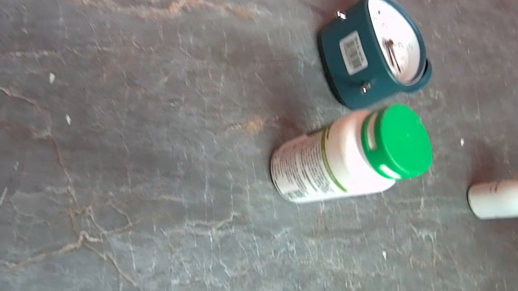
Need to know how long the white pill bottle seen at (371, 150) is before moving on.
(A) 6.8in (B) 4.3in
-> B
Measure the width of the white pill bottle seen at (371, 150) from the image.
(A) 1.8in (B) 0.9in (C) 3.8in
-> A
